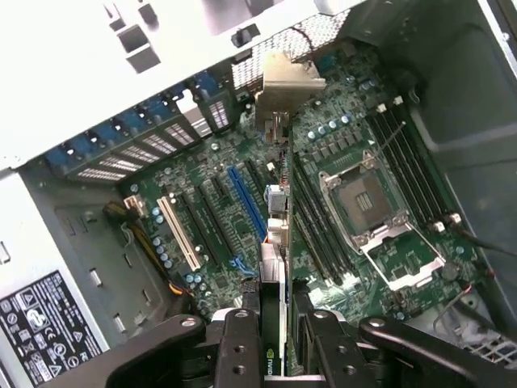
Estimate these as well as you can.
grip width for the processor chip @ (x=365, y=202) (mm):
46
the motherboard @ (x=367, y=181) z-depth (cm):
35
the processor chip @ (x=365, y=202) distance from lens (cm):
35
